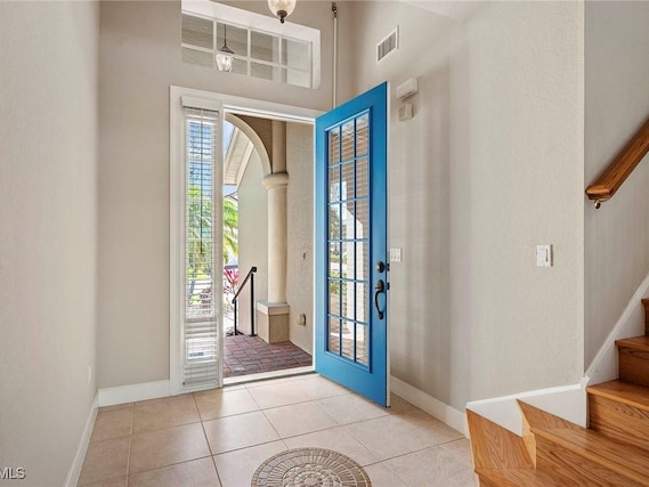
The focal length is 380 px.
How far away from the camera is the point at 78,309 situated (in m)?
2.06

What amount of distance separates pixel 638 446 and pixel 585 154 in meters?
1.29

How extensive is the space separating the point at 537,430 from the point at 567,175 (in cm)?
123

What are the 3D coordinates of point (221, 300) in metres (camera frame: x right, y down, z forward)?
(-0.88, 0.49, 3.23)

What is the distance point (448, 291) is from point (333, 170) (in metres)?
1.48

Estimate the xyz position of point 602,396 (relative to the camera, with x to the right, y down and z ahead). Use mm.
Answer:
(1267, 697, 1778)

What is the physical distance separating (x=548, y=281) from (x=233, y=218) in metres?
8.72

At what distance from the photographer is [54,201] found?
1.57 metres

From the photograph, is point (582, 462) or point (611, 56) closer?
point (582, 462)

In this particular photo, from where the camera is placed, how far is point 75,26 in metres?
1.97

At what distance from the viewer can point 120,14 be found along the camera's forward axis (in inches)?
114

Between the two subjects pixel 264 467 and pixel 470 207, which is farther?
pixel 470 207

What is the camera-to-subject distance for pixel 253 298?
239 inches

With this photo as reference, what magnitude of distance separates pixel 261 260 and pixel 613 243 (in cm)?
512

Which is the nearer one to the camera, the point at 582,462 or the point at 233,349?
the point at 582,462

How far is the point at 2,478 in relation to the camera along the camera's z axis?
1029 mm

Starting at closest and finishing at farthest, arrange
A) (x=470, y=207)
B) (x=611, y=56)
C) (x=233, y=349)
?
(x=611, y=56) → (x=470, y=207) → (x=233, y=349)

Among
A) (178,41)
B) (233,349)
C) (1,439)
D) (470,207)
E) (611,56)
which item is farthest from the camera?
(233,349)

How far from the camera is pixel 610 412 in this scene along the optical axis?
1752 mm

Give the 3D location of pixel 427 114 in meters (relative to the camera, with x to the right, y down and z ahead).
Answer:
(0.76, -0.96, 2.85)

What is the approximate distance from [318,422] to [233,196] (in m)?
9.07

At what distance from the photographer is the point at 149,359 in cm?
300

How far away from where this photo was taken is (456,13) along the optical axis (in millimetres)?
2497
